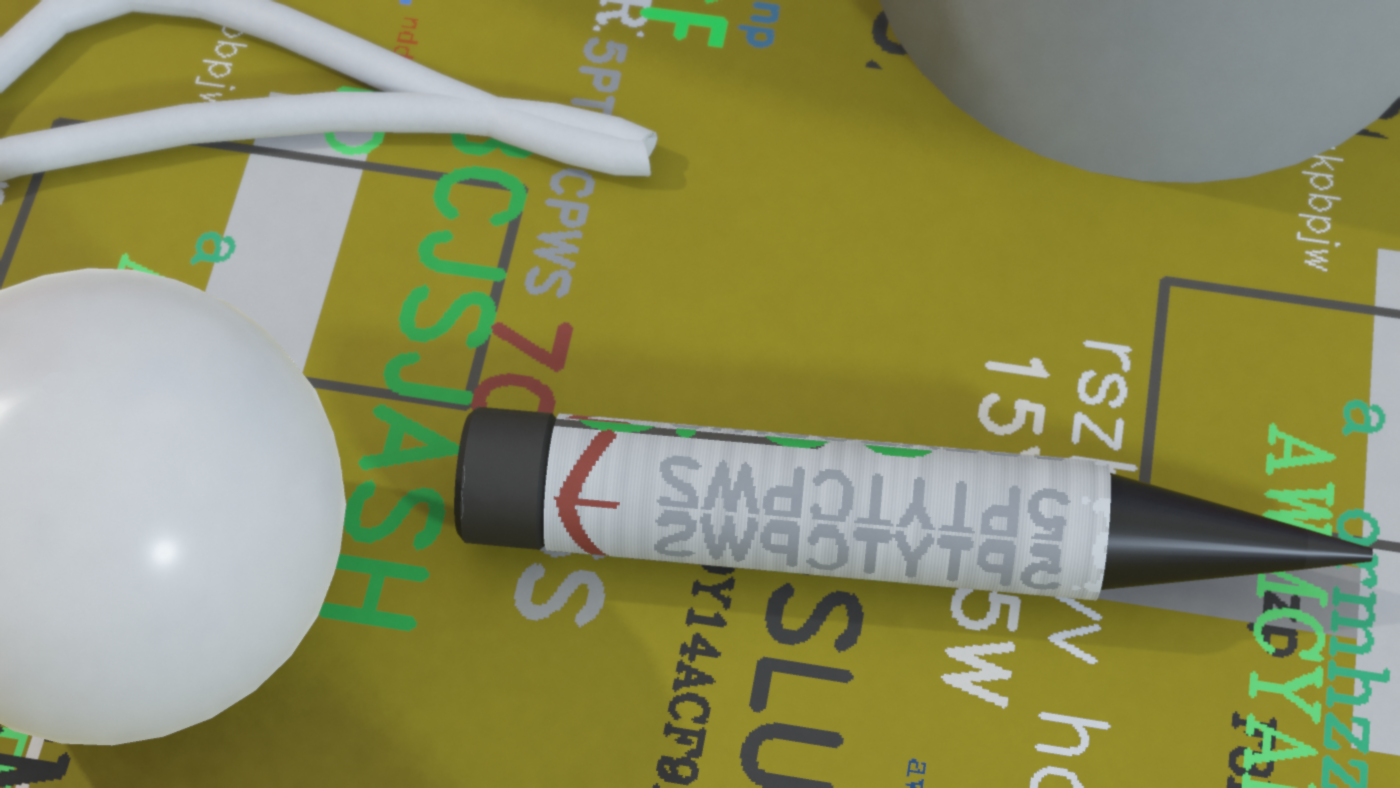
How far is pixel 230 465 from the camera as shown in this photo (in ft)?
0.967

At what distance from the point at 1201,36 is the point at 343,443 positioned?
0.126m

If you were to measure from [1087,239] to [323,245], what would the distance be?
10.7 cm

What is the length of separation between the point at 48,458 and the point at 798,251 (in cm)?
12.0

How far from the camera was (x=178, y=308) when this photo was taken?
0.304 metres

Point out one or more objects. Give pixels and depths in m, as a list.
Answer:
- ball (152,506): 0.289 m

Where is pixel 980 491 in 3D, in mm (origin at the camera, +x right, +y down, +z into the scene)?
(35, 12, 328)

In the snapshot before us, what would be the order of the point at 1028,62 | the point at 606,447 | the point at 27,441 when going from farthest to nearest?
the point at 1028,62, the point at 606,447, the point at 27,441

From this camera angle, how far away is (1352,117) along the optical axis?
0.373m

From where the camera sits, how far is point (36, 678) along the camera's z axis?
0.294 meters

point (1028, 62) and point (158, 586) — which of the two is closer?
point (158, 586)

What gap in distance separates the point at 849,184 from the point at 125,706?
13.2cm

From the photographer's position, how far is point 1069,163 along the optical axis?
0.375 meters

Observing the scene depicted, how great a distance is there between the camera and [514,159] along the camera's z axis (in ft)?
1.236

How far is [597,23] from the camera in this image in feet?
1.277

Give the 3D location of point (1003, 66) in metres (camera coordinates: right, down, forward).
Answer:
(0.042, -0.045, 0.366)

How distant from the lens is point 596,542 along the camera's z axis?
333 millimetres

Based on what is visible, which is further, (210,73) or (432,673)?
(210,73)
